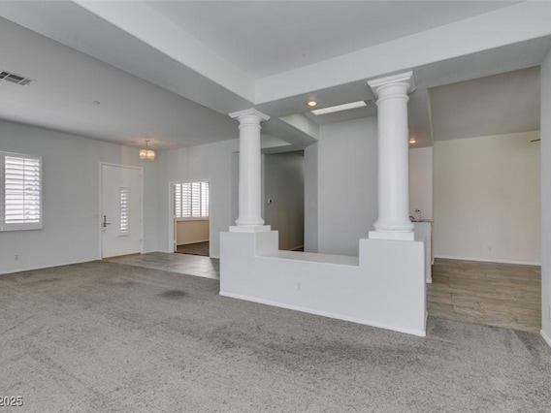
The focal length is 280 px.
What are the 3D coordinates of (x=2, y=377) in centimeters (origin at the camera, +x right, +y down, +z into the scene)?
(-196, 123, 206)

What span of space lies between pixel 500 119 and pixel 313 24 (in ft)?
15.4

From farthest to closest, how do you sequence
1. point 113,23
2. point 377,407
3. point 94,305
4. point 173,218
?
point 173,218 > point 94,305 > point 113,23 > point 377,407

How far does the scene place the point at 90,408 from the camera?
5.69ft

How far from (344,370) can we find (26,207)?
649cm

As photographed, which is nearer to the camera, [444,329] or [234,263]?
[444,329]

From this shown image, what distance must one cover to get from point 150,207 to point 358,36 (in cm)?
702

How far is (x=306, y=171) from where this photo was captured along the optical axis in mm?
6002

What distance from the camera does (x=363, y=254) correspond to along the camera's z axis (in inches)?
118

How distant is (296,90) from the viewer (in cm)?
336

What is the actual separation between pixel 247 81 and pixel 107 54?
155 cm

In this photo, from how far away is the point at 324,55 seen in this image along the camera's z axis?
308 centimetres

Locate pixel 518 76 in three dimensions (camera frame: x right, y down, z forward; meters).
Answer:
(3.07, -1.65, 3.56)

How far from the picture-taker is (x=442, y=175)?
6.83m

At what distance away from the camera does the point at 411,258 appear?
276 cm

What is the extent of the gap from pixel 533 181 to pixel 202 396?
7.50 m

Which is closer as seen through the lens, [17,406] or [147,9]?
[17,406]

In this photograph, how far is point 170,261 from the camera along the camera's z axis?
21.7 feet

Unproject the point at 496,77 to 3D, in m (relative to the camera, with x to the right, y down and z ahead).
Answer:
(2.81, -1.65, 3.59)

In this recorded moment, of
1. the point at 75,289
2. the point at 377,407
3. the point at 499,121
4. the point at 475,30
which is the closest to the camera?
the point at 377,407

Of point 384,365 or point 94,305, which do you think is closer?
point 384,365

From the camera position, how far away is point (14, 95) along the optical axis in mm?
4117

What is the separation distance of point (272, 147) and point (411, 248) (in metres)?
4.13
